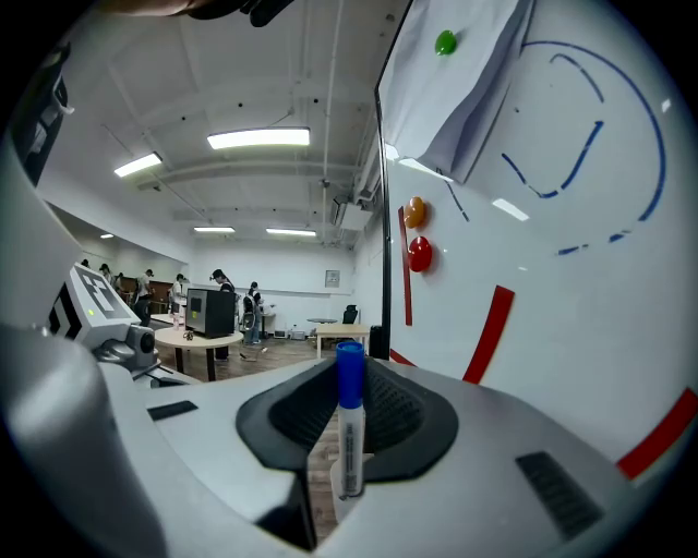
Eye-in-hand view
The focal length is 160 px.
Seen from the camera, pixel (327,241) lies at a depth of 459 cm.
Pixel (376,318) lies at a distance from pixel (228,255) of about 455 cm.
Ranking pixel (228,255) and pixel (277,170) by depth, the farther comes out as pixel (228,255).
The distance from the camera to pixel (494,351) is 6 cm.
